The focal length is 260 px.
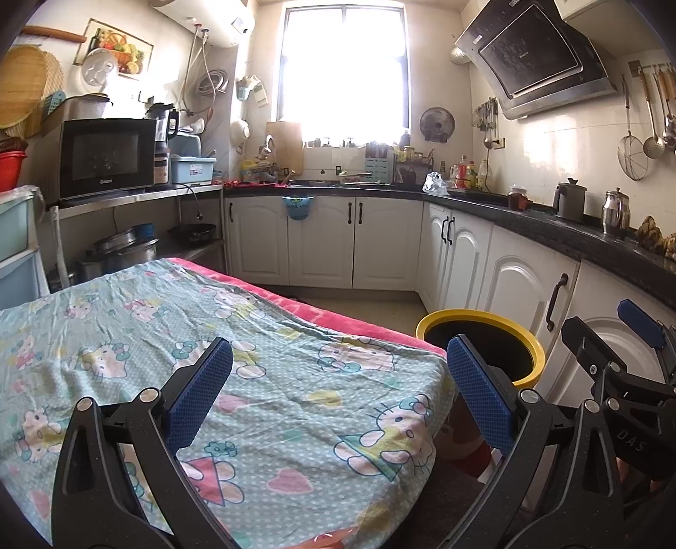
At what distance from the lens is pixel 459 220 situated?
1010 mm

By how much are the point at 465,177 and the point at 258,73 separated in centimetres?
192.2

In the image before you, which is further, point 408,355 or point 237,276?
point 237,276

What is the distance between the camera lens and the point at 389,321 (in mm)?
1524

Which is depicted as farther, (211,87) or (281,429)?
(211,87)

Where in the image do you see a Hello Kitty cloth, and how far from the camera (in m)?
(123, 340), 0.301 m

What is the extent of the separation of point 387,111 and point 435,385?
223.5 centimetres

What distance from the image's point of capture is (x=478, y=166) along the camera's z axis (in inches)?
69.59

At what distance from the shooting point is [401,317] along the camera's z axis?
1.57 m

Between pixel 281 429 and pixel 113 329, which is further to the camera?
pixel 113 329

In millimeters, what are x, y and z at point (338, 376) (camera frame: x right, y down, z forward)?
(1, 122, 299)

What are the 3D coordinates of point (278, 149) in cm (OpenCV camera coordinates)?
(-46.7, -98.9, 189.0)

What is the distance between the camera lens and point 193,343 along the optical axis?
331mm

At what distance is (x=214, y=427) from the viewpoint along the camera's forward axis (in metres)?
0.20

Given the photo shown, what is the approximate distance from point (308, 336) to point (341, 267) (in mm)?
1314

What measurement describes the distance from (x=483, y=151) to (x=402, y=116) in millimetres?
738

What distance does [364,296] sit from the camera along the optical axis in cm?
174.7

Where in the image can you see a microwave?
(108,158)

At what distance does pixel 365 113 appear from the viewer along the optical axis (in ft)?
6.27
